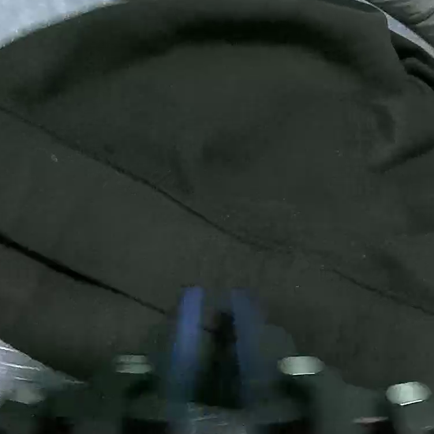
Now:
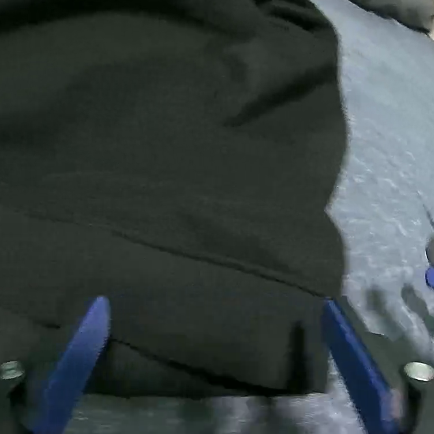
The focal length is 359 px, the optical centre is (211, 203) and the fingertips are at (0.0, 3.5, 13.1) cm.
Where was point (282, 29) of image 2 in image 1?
[419, 89]
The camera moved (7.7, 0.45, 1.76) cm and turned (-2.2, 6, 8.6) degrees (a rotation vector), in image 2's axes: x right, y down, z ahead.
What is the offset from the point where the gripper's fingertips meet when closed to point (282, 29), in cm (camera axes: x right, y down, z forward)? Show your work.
Match in image 1: (419, 89)
Lens distortion: too large to triangulate
Depth by eye ≈ 25.7 cm
Right of the camera ≈ 5.6 cm
Down from the camera ≈ -13.8 cm
Offset = (right, down, depth) - fingertips = (5.6, -13.8, 25.7) - (0.0, 3.5, 13.1) = (5.6, -17.3, 12.6) cm
Between the fingers? no
